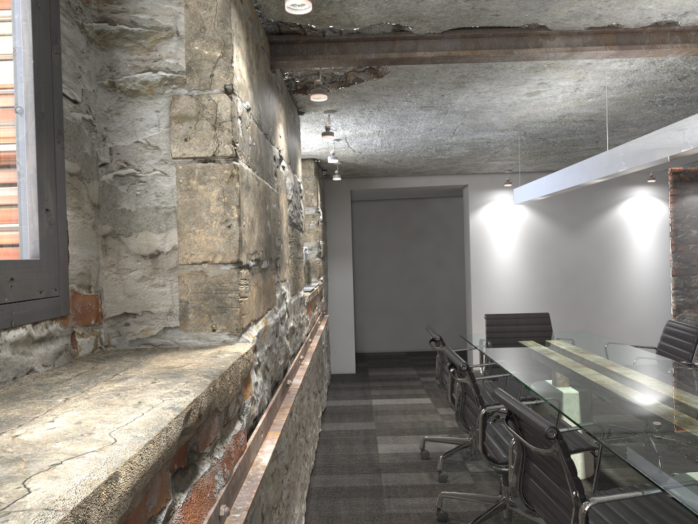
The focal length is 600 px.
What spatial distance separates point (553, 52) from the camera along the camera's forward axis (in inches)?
92.1

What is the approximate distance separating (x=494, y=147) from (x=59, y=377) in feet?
14.1

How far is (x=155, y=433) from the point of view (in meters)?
0.82

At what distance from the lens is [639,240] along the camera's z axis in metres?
6.60

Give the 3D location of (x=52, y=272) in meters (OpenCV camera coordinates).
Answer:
(-0.65, 0.02, 1.32)

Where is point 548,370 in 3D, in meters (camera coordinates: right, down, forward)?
(0.97, 0.53, 2.95)

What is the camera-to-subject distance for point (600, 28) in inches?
92.3

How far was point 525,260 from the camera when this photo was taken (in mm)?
6612

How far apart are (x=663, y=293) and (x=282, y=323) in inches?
221

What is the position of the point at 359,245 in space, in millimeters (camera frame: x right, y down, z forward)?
(140, -212, 7988)

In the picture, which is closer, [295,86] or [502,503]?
[502,503]

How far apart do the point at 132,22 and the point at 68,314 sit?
77cm

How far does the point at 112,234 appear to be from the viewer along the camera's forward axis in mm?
1578

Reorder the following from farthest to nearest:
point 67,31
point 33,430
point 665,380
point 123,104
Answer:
point 665,380
point 123,104
point 67,31
point 33,430

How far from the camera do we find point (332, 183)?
6619 millimetres

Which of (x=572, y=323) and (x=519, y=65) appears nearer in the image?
(x=519, y=65)

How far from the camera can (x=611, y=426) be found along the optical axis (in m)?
2.00

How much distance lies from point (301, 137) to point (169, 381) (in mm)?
3352

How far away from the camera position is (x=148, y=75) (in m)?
1.59

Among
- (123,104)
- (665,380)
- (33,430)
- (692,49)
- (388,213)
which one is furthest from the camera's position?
(388,213)

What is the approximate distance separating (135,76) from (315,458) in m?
2.92

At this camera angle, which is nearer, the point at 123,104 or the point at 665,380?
the point at 123,104

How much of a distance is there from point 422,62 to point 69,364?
1728 mm
